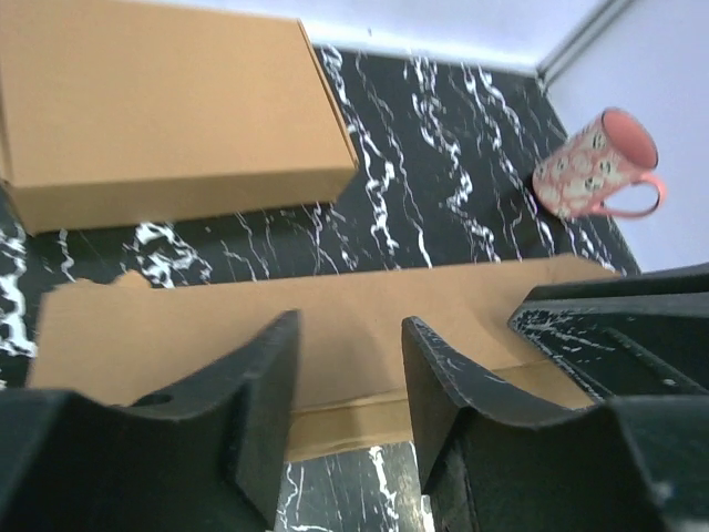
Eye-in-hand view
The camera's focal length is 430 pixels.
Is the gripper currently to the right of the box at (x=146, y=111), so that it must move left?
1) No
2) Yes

2

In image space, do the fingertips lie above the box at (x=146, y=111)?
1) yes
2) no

2

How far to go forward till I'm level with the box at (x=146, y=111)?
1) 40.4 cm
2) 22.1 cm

2

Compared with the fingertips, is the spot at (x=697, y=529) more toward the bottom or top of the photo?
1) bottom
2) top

1

